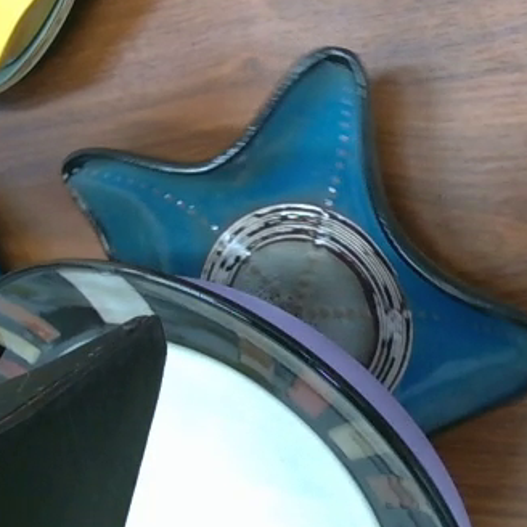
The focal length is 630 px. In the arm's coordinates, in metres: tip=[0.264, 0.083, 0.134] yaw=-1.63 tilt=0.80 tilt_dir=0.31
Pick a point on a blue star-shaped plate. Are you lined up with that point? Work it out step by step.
Blue star-shaped plate: at (283, 219)
Where the gripper would land if lowered vertically: (450, 253)
Offset right in the picture ≈ -0.071 m
Offset up in the picture ≈ 0.013 m
Picture right, in the arm's axes = (cos(yaw), sin(yaw)) = (cos(-1.63), sin(-1.63)) = (-0.059, -0.998)
Picture up, in the arm's axes = (-sin(yaw), cos(yaw)) = (0.998, -0.059)
Move = offset right × picture right + offset up × picture up = -0.071 × (-0.059, -0.998) + 0.013 × (0.998, -0.059) = (0.017, 0.070) m
New position = tip + move = (0.264, 0.083) + (0.017, 0.070) = (0.281, 0.153) m
Length of the move = √(0.017² + 0.070²) = 0.072 m
Lined up (within 0.02 m)? 0.072 ≥ 0.02, so no
